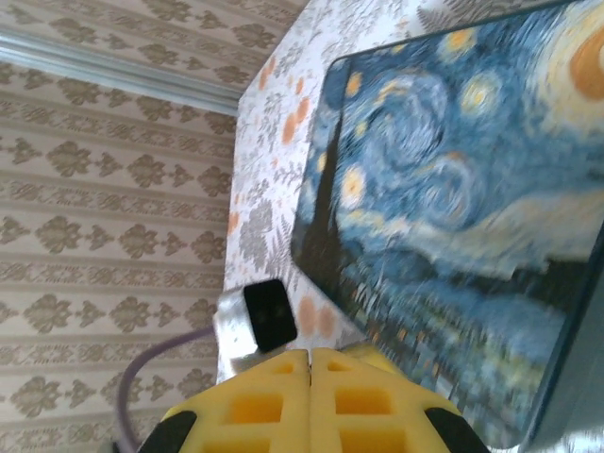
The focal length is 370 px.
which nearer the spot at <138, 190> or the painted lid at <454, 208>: painted lid at <454, 208>
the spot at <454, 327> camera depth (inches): 4.7
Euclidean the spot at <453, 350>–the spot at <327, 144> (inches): 5.1
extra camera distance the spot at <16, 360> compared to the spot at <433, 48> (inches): 19.1
